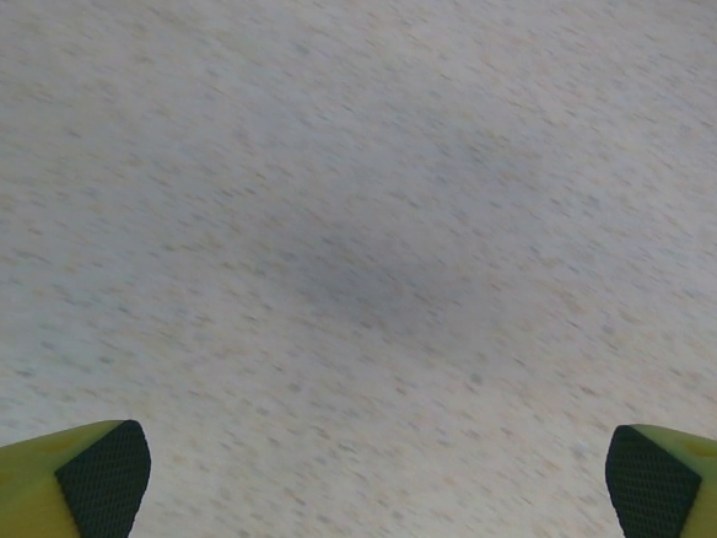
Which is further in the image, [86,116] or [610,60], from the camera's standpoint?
[610,60]

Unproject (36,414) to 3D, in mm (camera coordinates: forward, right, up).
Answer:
(223, -149, -68)

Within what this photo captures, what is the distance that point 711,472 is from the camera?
67 mm

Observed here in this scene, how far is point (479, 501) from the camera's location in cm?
22.9

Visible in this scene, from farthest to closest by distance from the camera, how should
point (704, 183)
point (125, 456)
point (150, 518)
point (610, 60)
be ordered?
point (610, 60)
point (704, 183)
point (150, 518)
point (125, 456)

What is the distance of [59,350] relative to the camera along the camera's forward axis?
9.20 inches

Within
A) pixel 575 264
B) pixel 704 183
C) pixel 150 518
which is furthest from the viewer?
pixel 704 183

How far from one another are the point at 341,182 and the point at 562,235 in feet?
0.452

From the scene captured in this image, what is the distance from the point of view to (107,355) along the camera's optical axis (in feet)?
0.772

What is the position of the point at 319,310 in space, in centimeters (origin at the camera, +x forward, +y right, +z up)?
(25.5, -2.0, -2.2)

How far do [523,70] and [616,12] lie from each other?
10.9 cm

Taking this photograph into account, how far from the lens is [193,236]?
0.860ft

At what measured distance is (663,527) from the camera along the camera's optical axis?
7.4 centimetres

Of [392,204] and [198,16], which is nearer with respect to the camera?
[392,204]

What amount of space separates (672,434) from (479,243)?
0.669ft

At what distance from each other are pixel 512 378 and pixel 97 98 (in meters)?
0.289

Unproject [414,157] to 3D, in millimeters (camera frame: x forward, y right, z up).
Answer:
(296, 35, 69)

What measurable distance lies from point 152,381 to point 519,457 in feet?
0.611

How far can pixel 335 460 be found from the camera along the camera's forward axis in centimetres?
22.9

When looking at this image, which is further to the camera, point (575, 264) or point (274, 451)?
point (575, 264)

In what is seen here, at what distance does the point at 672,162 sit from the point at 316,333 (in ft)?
0.875

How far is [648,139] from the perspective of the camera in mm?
323

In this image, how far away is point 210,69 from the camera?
0.303m
